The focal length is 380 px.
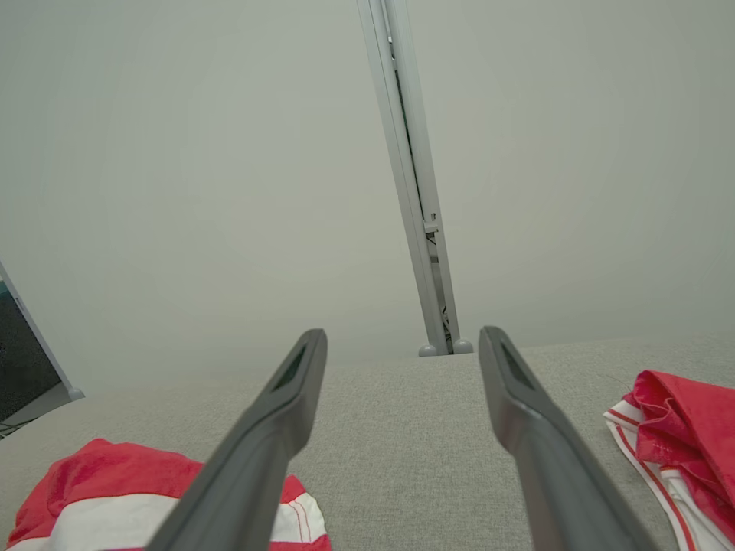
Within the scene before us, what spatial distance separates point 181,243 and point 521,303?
0.685 meters

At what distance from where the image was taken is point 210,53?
25.70 inches

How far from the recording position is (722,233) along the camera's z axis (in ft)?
1.805

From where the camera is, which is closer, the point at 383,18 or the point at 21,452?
the point at 21,452

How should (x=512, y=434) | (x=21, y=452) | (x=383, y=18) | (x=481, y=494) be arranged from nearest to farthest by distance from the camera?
(x=512, y=434) → (x=481, y=494) → (x=21, y=452) → (x=383, y=18)

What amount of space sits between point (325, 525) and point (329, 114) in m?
0.600

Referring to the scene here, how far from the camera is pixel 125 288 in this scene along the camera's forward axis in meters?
0.854

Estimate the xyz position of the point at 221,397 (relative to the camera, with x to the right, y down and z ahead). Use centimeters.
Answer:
(-18.6, 15.6, 49.5)

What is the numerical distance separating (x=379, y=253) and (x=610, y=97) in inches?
17.88

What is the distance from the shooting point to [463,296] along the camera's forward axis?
2.353 ft

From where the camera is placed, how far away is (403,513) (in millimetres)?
252

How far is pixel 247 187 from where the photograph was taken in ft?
2.377

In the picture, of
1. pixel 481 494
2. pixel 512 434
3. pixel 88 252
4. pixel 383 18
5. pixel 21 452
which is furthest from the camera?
pixel 88 252

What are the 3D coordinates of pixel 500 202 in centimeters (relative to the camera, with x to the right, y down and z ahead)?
(23.2, -12.8, 64.0)

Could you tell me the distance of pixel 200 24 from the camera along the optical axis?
2.097ft

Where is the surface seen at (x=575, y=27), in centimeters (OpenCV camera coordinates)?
(30.8, -36.8, 52.3)

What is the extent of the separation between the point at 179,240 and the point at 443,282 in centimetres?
53.7

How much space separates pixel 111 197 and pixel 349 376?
0.645 metres

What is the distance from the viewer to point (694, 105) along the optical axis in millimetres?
507

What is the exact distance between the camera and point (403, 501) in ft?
0.856

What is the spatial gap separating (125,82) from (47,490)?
0.688 m

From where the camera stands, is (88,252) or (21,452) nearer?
(21,452)

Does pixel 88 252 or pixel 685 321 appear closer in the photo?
pixel 685 321
